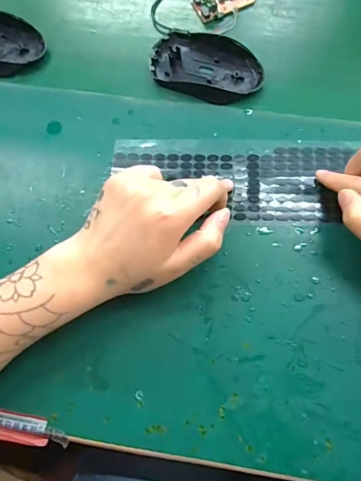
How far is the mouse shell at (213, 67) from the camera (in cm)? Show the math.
Edges: (153, 47), (262, 84)
Real size ≈ 11.6 cm
Size in pixels = √((262 − 153)² + (84 − 47)²) = 115 px
Focal length ≈ 390 px
Distance from the camera = focal length × real size / size in pixels = 390 × 11.6 / 115 = 39.3 cm
